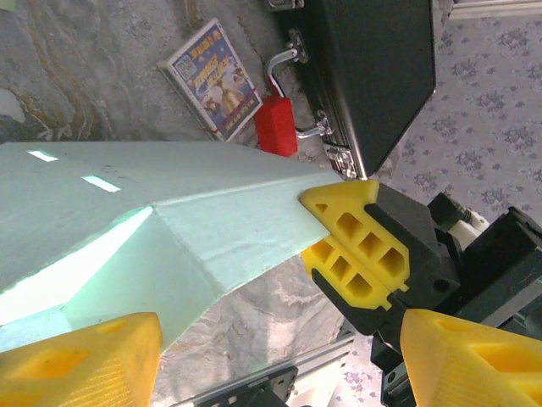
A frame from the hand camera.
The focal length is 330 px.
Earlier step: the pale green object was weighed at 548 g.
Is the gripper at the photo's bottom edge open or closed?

open

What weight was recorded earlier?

548 g

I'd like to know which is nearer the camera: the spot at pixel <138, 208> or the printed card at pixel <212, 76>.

spot at pixel <138, 208>

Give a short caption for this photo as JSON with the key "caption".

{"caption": "Yellow-fingered robot grippers around a pale green object on a marbled surface"}

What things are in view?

pale green object, printed case, red block, black case, yellow gripper fingers

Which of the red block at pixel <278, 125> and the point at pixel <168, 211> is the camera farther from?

red block

